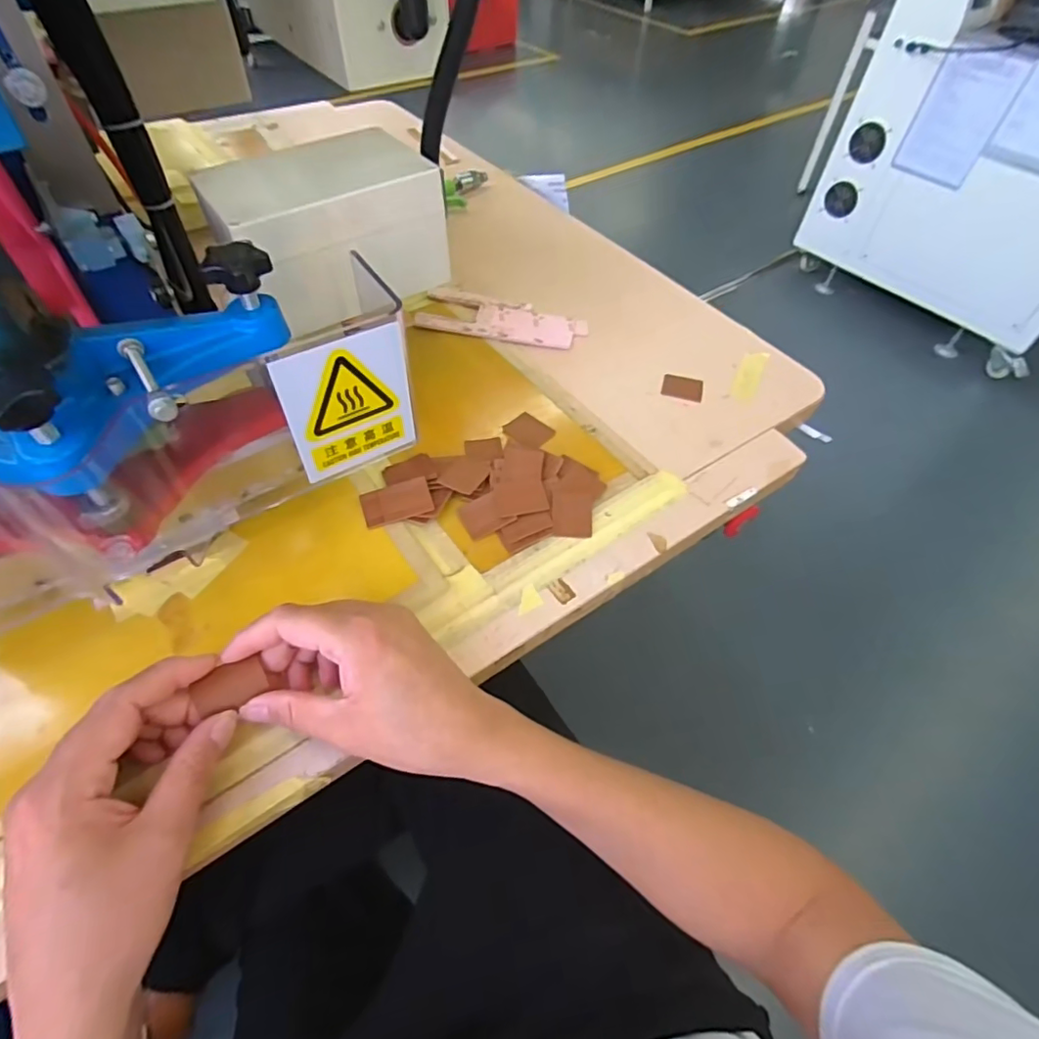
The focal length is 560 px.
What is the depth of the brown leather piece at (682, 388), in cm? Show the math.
Edges: (661, 384), (703, 393)
Actual span ≈ 4.2 cm
Span in the image = sqrt((703 - 661)^2 + (393 - 384)^2) = 43 px
Depth = focal length * actual span / span in the image = 560 * 4.2 / 43 = 54.7 cm
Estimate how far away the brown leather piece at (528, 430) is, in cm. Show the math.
Edges: (510, 421), (546, 443)
Actual span ≈ 3.8 cm
Span in the image = sqrt((546 - 510)^2 + (443 - 421)^2) = 42 px
Depth = focal length * actual span / span in the image = 560 * 3.8 / 42 = 50.7 cm
